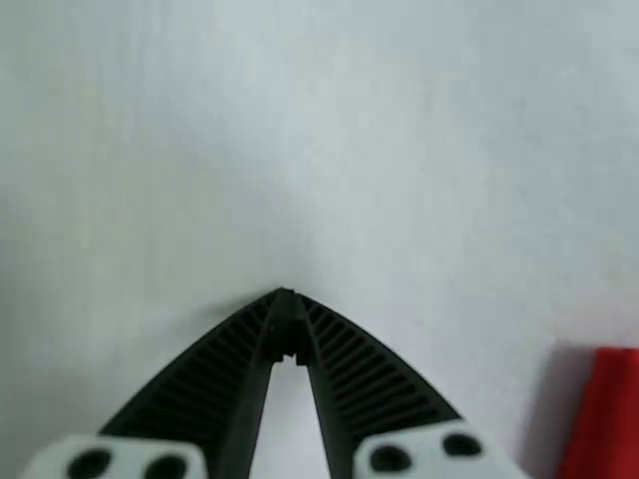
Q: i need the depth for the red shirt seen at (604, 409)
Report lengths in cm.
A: approximately 13.2cm
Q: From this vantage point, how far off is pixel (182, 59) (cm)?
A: approximately 11.6cm
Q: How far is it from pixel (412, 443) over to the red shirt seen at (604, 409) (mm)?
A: approximately 90mm
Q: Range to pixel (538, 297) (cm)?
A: approximately 13.2cm
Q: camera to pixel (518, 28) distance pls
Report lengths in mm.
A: approximately 118mm
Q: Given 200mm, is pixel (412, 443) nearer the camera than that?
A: yes
